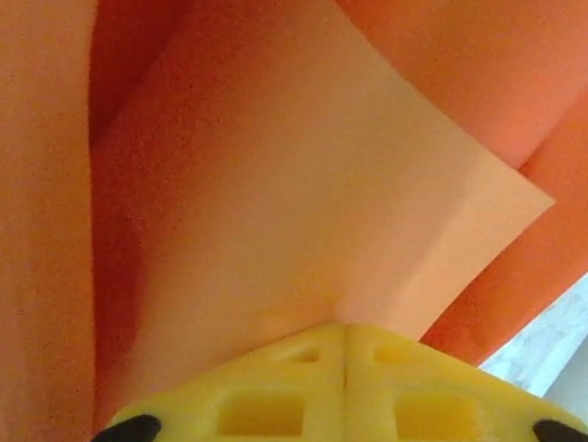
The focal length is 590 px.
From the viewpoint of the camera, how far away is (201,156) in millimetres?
80

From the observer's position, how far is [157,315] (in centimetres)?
8.6

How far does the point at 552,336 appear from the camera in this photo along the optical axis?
47.9cm

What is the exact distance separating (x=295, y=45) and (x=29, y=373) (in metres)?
0.056

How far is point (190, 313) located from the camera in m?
0.085

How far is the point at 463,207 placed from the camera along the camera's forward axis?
0.085 metres

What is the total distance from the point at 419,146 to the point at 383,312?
2.8 cm

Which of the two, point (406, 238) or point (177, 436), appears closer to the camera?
point (177, 436)

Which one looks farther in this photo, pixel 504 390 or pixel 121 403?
pixel 121 403

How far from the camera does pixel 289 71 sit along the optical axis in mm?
74

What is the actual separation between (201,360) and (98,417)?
19 mm

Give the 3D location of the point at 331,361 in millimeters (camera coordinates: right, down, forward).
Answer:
(5, 18, 79)

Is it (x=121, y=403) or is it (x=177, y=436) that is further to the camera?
(x=121, y=403)

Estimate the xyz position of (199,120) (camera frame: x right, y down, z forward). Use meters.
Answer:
(-0.013, -0.014, 0.080)

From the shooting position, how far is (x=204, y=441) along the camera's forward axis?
6.3cm

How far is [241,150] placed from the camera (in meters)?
0.078

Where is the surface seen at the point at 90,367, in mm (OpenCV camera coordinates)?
(-28, 20, 86)

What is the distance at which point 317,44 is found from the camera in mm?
73

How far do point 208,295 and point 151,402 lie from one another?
0.017 metres
